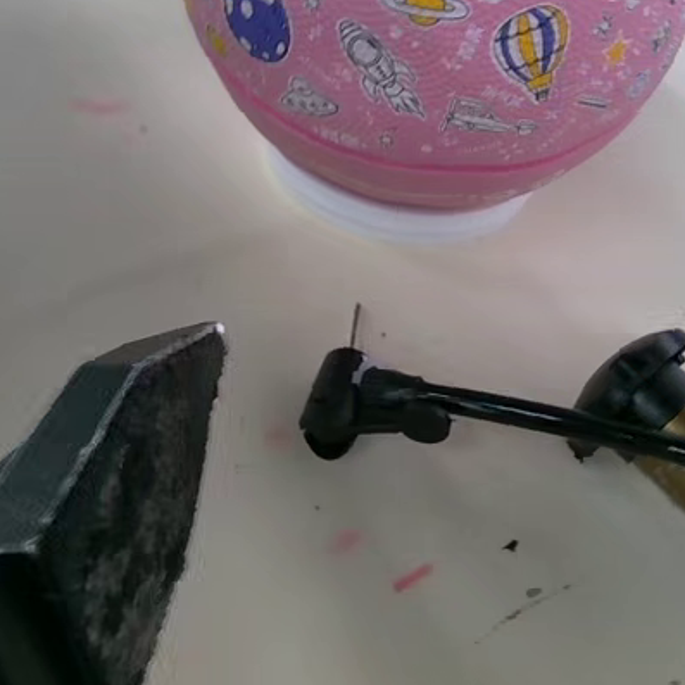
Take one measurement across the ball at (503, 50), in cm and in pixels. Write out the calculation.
True span ≈ 14.3 cm
Edges: (206, 50), (677, 50)
Span in pixels = 677 − 206 = 471 px
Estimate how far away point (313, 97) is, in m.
0.19
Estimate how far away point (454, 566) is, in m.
0.18
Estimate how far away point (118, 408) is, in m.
0.07
